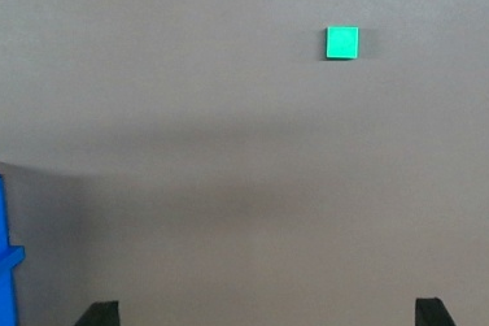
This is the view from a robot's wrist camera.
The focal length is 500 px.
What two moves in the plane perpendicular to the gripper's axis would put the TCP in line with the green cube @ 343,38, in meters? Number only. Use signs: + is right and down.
0.062, -0.111

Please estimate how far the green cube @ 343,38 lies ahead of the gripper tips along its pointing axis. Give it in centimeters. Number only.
42.8

